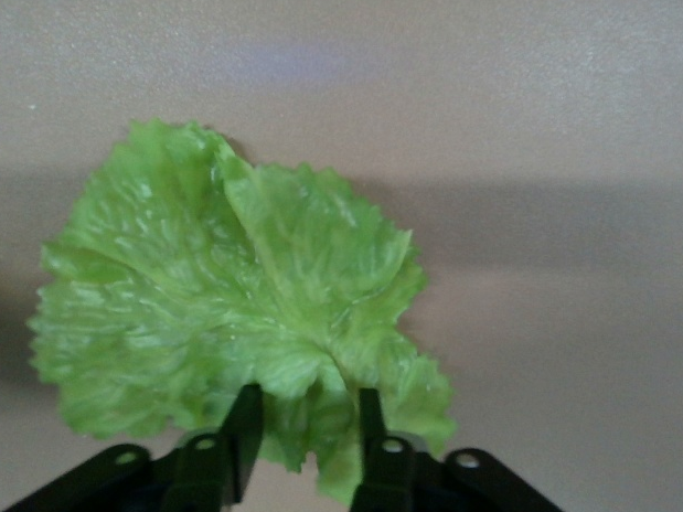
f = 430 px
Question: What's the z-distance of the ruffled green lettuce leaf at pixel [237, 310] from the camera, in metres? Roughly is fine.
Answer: 0.14m

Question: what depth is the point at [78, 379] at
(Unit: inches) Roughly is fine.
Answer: 5in

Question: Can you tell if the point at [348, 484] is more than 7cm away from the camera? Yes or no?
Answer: Yes

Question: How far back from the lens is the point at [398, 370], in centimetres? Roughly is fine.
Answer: 15cm

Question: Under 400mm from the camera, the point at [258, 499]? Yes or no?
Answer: Yes

